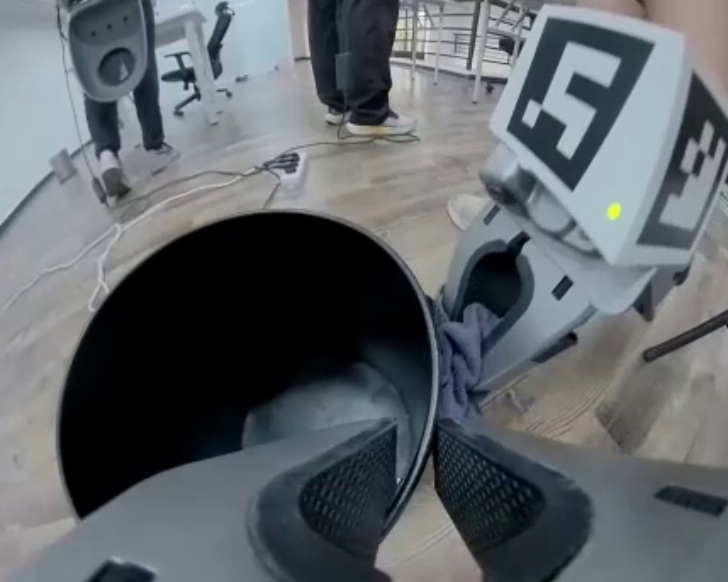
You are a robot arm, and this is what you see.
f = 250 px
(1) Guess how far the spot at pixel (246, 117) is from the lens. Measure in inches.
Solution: The range from the camera to the spot at pixel (246, 117) is 56.5 inches.
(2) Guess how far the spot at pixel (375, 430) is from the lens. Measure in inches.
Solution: The range from the camera to the spot at pixel (375, 430) is 3.8 inches.
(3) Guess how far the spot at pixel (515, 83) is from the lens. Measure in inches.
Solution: The range from the camera to the spot at pixel (515, 83) is 3.1 inches.
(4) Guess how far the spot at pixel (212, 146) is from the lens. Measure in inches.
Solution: The range from the camera to the spot at pixel (212, 146) is 44.2 inches.
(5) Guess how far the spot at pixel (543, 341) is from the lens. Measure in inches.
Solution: The range from the camera to the spot at pixel (543, 341) is 4.0 inches.
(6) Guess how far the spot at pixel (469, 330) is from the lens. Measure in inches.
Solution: The range from the camera to the spot at pixel (469, 330) is 5.3 inches.
